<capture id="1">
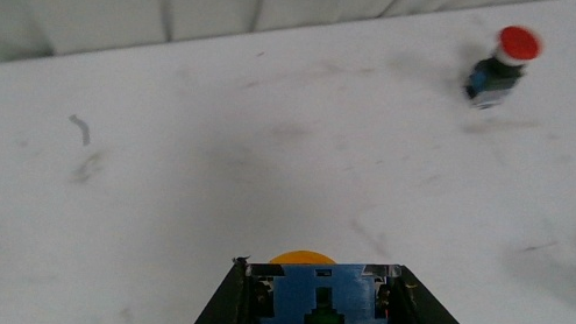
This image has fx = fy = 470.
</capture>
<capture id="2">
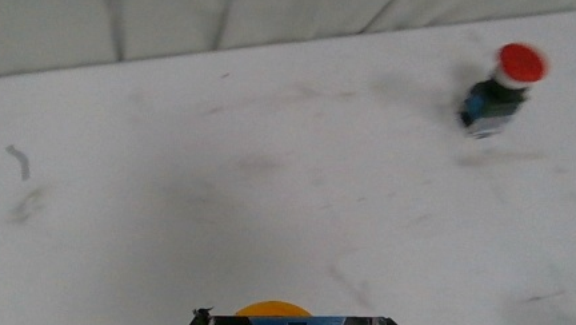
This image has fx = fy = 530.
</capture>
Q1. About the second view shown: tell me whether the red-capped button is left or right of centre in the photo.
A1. right

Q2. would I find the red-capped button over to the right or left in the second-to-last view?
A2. right

